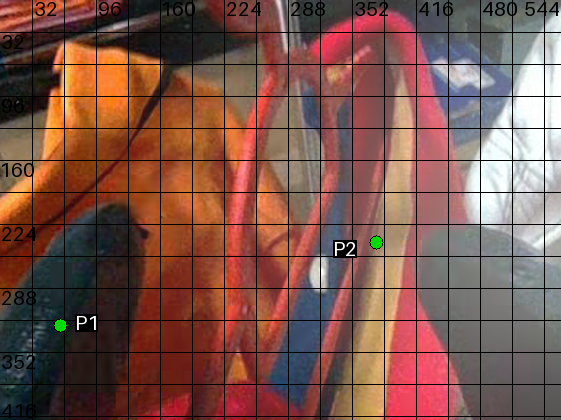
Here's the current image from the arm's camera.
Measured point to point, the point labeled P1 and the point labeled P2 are 0.156 meters apart.
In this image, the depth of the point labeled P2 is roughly 0.207 meters.
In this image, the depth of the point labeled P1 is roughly 0.064 meters.
